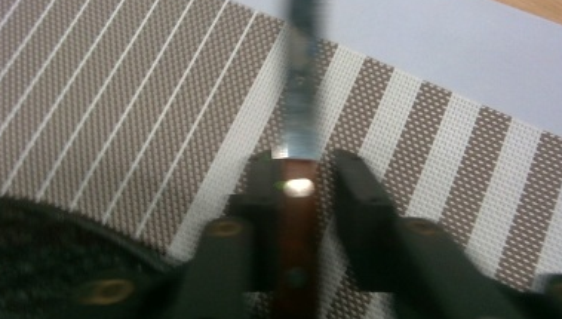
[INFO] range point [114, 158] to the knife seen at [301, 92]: 0.07 m
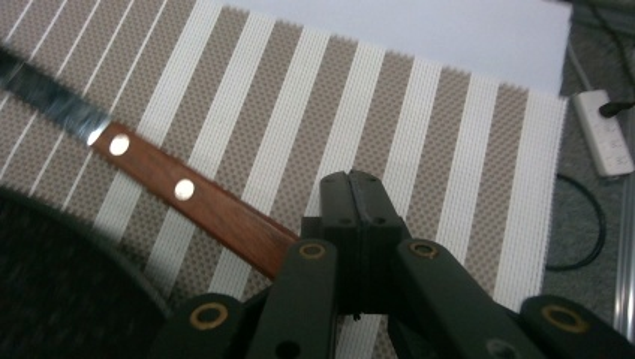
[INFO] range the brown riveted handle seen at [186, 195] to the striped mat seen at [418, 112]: 0.09 m
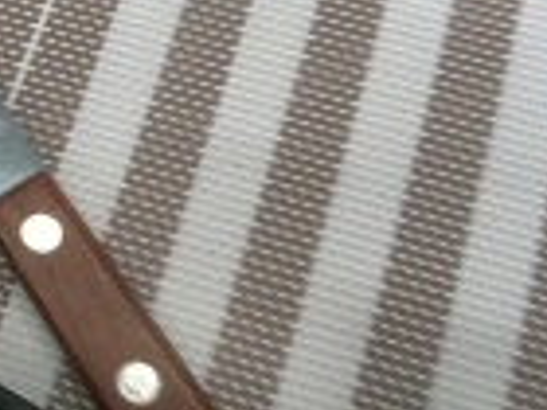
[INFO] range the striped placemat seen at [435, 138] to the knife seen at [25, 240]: 0.07 m
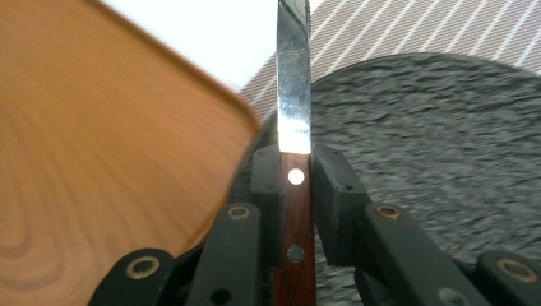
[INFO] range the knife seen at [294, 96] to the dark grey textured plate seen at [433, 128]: 0.09 m
